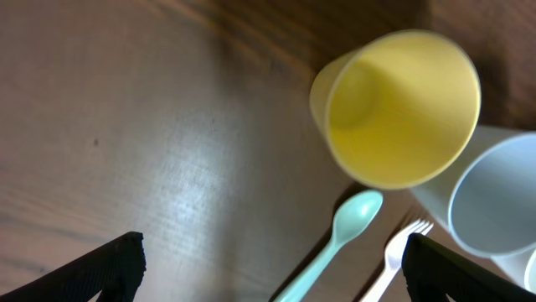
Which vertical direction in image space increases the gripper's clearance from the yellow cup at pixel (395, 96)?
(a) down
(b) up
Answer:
(a) down
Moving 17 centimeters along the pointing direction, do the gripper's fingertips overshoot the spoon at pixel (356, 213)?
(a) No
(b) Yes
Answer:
(b) Yes
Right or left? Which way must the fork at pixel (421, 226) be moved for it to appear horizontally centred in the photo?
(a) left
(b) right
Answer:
(a) left
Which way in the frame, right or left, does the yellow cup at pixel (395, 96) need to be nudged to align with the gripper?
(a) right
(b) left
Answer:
(b) left
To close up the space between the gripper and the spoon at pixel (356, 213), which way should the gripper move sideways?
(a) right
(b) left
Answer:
(a) right
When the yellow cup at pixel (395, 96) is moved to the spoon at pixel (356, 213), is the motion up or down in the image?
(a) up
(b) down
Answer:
(b) down
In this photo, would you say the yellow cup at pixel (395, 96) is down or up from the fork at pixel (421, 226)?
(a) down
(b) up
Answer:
(b) up
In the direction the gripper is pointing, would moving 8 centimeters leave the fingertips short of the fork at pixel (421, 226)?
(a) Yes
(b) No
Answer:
(a) Yes
